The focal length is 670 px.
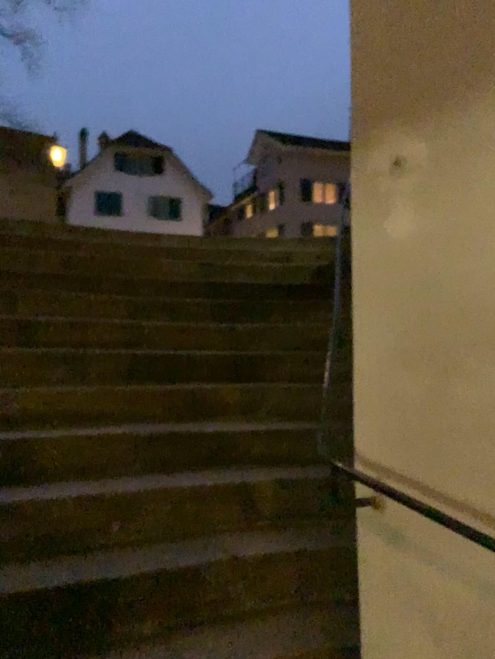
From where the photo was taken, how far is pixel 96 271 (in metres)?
4.58

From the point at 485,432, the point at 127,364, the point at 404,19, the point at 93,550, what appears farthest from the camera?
the point at 127,364

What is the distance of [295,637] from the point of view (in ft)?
6.58

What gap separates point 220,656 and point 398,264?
1172mm

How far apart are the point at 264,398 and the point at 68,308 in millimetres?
1391

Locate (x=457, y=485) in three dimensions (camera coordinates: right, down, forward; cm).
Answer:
(44, 33, 143)

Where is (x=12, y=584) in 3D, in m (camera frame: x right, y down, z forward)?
(-0.66, 0.72, 1.87)

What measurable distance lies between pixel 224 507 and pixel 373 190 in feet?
4.53

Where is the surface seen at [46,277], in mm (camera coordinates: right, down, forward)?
(-1296, -337, 4282)

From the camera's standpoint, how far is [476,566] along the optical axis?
139 centimetres

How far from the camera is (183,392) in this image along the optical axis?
3.29m

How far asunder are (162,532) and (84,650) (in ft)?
1.78

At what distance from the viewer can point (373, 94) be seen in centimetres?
169

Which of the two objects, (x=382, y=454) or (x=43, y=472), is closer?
(x=382, y=454)

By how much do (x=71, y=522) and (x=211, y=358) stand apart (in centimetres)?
158

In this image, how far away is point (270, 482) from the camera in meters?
2.71

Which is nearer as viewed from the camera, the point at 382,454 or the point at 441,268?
the point at 441,268

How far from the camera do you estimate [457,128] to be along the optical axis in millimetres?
1455

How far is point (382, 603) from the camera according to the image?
1.61m

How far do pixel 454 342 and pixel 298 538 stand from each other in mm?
1173

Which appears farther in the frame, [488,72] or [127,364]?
[127,364]

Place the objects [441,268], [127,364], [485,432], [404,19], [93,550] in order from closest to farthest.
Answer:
[485,432] < [441,268] < [404,19] < [93,550] < [127,364]

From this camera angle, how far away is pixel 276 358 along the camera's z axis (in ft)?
12.3
